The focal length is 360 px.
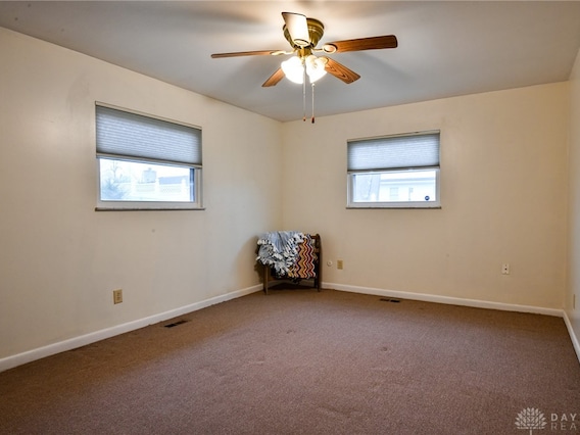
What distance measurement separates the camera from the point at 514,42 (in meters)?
2.52

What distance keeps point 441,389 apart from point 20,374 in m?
2.65

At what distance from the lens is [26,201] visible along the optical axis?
2532 mm

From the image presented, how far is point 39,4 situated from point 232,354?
2527 millimetres

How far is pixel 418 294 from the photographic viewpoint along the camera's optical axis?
4.08m

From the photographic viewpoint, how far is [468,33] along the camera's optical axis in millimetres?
2393

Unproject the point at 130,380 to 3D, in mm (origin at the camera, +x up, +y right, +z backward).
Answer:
(-1019, -997, -2273)

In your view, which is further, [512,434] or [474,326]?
[474,326]

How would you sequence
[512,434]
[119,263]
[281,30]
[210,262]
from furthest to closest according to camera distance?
[210,262] > [119,263] > [281,30] > [512,434]

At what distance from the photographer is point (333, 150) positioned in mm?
4643

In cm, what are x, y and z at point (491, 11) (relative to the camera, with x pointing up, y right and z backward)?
(124, 122, -212)

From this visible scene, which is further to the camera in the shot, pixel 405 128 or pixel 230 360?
pixel 405 128

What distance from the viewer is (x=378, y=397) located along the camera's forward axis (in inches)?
78.8

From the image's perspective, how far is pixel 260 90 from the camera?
11.9 ft

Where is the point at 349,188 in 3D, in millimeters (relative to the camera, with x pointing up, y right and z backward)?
(373, 771, -4573)

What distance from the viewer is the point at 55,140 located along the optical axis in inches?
106

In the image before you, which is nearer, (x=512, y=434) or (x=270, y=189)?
(x=512, y=434)

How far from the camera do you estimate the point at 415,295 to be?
409cm

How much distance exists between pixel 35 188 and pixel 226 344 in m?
1.78

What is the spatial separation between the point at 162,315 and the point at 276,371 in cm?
157

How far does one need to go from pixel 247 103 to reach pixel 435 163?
2.23 meters

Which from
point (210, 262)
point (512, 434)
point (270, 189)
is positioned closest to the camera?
point (512, 434)

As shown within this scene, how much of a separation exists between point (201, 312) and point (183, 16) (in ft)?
8.70
